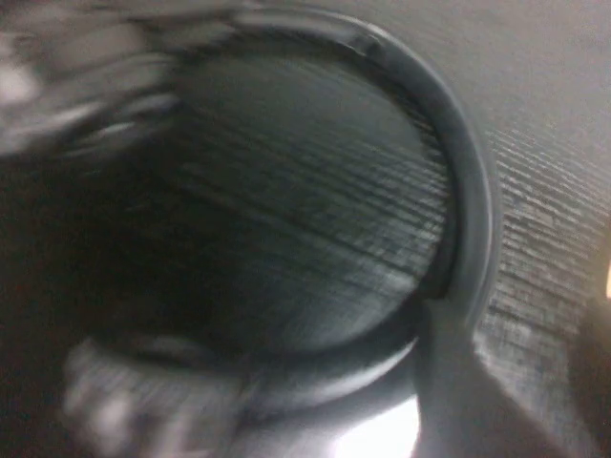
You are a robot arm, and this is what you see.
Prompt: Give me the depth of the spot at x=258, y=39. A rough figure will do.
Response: roughly 10 inches

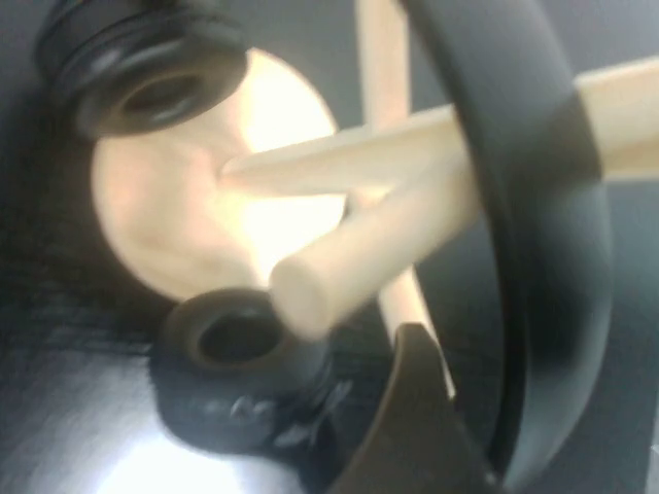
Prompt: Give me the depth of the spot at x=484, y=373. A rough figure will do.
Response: roughly 15 inches

